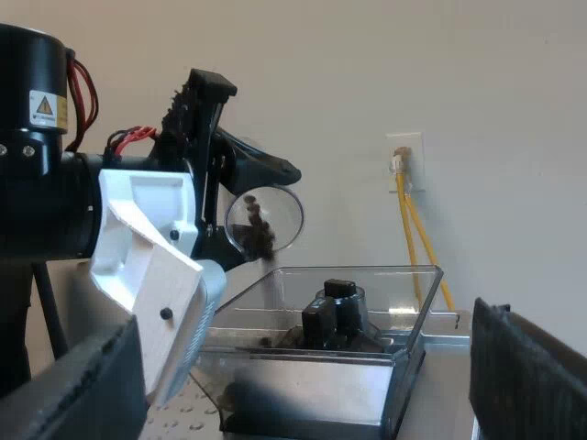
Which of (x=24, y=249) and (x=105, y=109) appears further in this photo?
(x=105, y=109)

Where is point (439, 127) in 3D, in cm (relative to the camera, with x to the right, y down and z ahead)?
(27.0, -20.0, 109.8)

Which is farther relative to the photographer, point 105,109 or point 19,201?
point 105,109

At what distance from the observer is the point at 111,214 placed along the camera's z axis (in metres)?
0.288

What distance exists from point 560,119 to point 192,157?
906 mm

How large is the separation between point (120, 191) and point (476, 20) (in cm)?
92.6

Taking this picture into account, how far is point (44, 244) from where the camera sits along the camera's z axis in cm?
28.9

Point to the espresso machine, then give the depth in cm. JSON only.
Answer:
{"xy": [445, 323], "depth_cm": 43.3}

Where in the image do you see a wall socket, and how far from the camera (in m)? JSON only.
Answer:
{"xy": [404, 160], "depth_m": 1.127}

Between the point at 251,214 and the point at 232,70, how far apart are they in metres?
0.884

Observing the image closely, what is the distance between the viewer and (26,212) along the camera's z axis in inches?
10.91

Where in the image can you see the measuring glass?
(274,206)

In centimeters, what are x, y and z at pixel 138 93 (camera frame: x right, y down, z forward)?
(-37.0, -31.1, 128.1)

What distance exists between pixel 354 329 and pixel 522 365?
0.739 feet

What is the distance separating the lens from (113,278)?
0.975 ft

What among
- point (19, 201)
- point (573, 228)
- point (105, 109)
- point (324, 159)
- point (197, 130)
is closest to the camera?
point (19, 201)

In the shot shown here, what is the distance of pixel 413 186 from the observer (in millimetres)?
1139

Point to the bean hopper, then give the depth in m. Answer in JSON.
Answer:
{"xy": [408, 293], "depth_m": 0.399}

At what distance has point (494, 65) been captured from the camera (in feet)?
3.428

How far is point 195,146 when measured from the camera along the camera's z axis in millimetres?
318

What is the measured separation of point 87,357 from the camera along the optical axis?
85 mm
